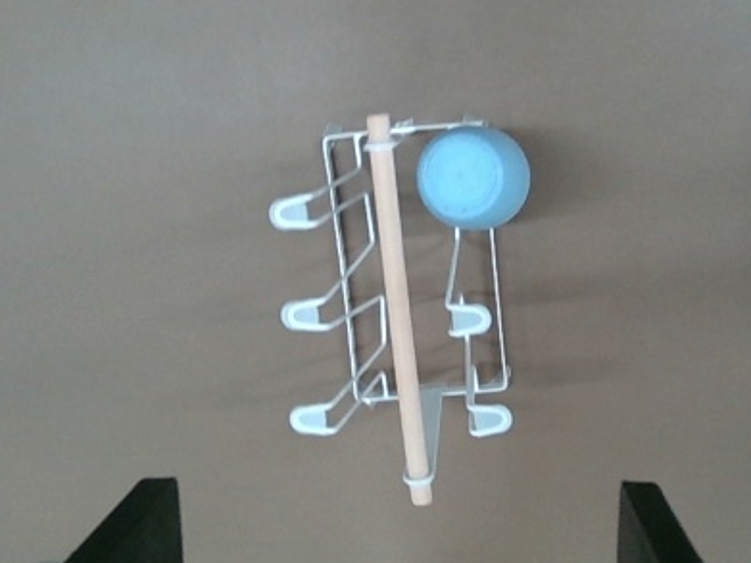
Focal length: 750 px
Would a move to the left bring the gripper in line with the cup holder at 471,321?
nope

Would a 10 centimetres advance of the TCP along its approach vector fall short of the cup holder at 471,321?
yep

